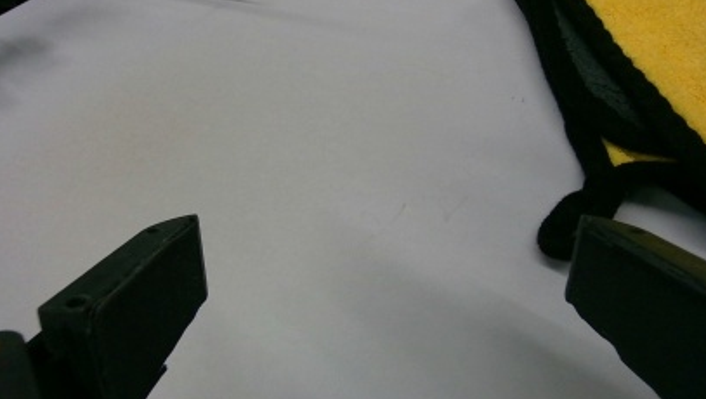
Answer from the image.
Query: please estimate depth for the cloth at pixel 668,52
No need to be exact. Tell me briefly.
Result: Roughly 7 in from the viewpoint.
Query: how far is the spot at pixel 333,323 from the spot at pixel 568,307 in real life
No need to be exact. Tell me briefly.
Result: About 3 in apart.
Query: Is the spot at pixel 420,30 nearer than 19 in to the camera or not?
Result: yes
Query: Depth estimate for the spot at pixel 568,307, please. No need to be exact. Answer in a sentence.
Result: That's 5 in.
Query: I need to know which of the spot at pixel 354,65 and the spot at pixel 554,372 is farther from the camera. Answer in a sentence.
Result: The spot at pixel 354,65 is deeper.
Query: What's the camera's distance to the spot at pixel 266,245? No need to be exact. Tell me briefly.
Result: Somewhere near 6 in.
Query: how far away is the spot at pixel 519,351 from the camera in this shot
No need to be exact. Tell me briefly.
Result: Close to 5 in.
Query: What's the 3D distance the cloth at pixel 668,52 to the spot at pixel 266,245? No need to be exact. Answer in a sentence.
Result: They're about 8 in apart.
